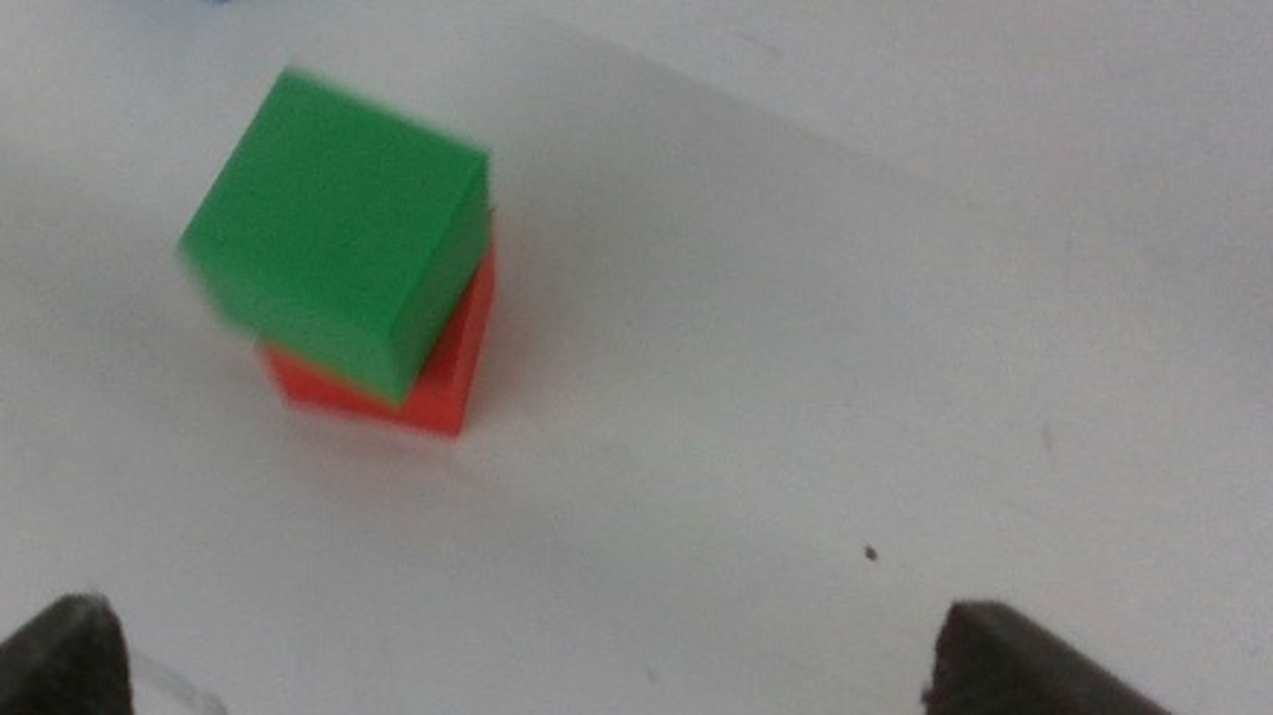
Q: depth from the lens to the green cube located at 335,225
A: 29.0cm
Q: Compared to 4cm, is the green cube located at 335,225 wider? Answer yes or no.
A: yes
